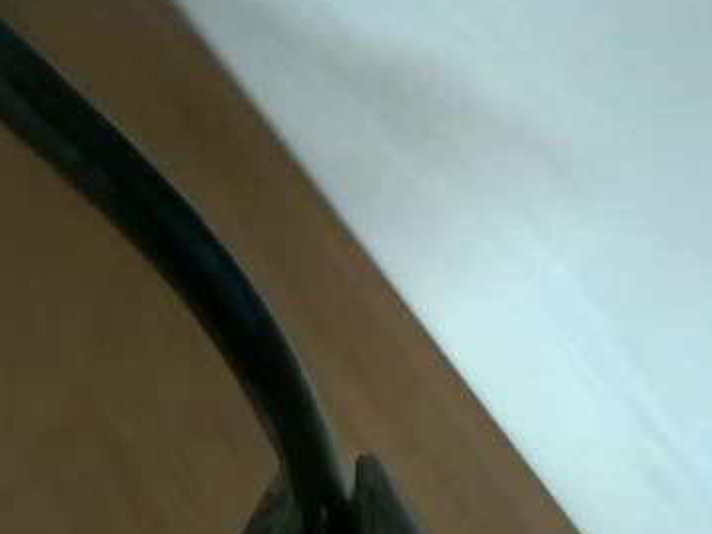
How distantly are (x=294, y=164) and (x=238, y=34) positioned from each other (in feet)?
0.445

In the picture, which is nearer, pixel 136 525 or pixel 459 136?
pixel 136 525

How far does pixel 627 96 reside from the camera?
0.357m

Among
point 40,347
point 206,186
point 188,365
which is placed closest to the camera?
point 40,347

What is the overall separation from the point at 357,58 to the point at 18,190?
10.90 inches

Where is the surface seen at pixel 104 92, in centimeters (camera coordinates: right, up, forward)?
(-22.0, 15.3, 55.6)

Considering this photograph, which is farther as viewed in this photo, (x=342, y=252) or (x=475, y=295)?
(x=342, y=252)

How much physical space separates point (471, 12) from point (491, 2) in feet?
0.056

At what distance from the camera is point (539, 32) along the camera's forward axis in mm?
381

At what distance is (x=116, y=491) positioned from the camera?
404 millimetres

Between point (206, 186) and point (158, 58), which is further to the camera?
point (158, 58)

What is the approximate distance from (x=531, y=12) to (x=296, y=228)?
26.5cm

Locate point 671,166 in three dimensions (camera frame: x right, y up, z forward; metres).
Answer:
(0.172, 0.055, 0.354)

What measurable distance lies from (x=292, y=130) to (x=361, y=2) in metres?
0.153

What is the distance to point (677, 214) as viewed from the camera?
363 millimetres

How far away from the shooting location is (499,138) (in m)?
0.431

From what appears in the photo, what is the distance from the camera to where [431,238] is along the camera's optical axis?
514mm

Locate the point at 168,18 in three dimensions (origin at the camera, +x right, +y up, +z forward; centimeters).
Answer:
(-18.7, 24.7, 63.2)

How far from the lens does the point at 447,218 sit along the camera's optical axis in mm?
493

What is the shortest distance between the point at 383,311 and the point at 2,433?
0.294 metres

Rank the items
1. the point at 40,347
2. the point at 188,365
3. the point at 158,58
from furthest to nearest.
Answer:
the point at 158,58
the point at 188,365
the point at 40,347

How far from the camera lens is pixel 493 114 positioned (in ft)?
1.403

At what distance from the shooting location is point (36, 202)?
480mm
